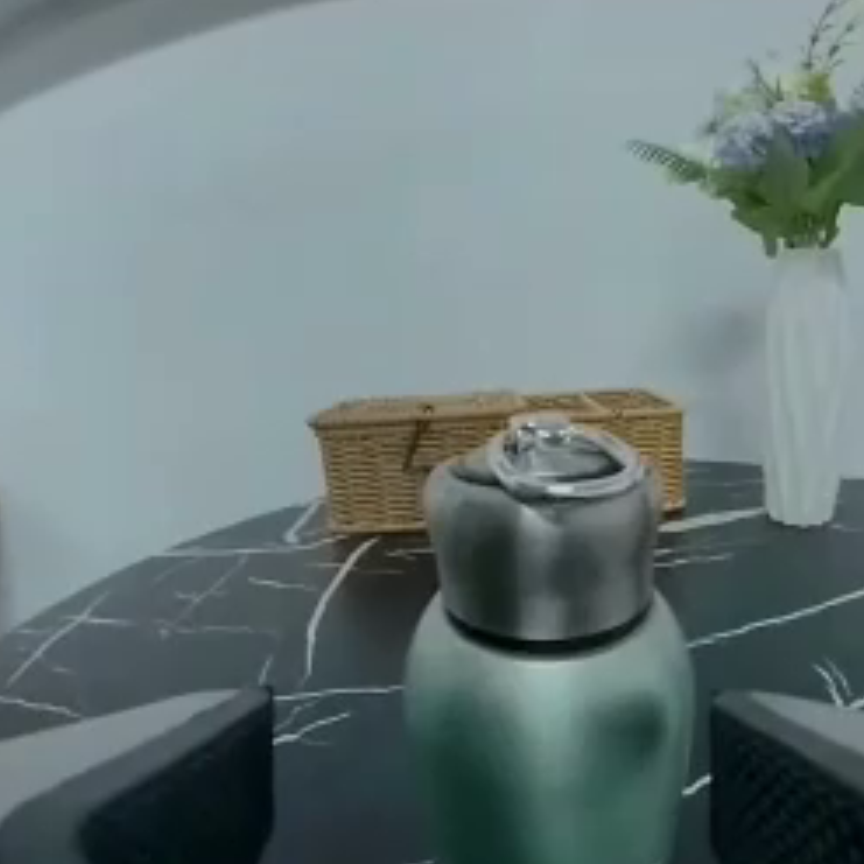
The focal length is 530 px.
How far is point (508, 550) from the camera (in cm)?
10.1
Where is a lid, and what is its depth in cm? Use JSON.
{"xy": [547, 519], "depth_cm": 10.0}
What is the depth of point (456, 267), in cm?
61.2
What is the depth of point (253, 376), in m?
0.661
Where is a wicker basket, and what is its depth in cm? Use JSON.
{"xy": [383, 442], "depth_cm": 42.5}
